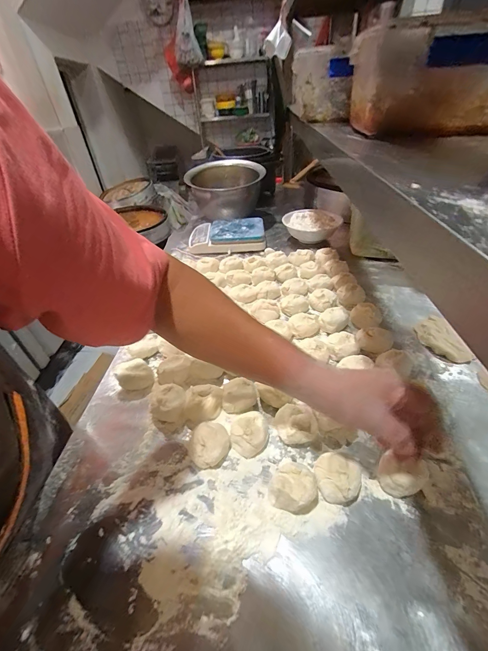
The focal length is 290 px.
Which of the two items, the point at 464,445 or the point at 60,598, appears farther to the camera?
the point at 464,445

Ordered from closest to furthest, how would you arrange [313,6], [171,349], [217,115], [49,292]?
[49,292]
[171,349]
[313,6]
[217,115]

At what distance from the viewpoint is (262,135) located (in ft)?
7.148

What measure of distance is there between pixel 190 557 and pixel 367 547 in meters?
0.178

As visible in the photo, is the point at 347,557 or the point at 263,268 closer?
the point at 347,557

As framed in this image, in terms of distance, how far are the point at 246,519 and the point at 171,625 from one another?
105 millimetres

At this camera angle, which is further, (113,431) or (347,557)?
(113,431)

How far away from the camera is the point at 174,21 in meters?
1.738

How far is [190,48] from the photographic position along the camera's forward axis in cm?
186.2

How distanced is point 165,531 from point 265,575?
0.113 metres

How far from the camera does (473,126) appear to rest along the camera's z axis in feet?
1.161

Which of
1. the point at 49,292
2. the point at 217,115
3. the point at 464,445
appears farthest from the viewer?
the point at 217,115

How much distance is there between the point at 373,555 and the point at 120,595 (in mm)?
247

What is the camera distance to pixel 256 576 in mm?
280

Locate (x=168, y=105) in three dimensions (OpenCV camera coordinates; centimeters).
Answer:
(-58.2, -169.6, 223.1)

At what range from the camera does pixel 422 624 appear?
0.244 metres

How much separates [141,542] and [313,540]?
181mm

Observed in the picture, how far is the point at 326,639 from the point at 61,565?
26.0cm

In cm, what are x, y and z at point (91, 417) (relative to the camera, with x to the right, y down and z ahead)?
(-22.4, 13.5, 42.4)

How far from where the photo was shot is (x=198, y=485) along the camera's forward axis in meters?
0.345

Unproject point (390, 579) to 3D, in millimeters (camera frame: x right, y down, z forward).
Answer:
(136, 237, 269)

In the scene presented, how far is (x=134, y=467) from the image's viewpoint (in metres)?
0.363

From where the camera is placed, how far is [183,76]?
2062 mm
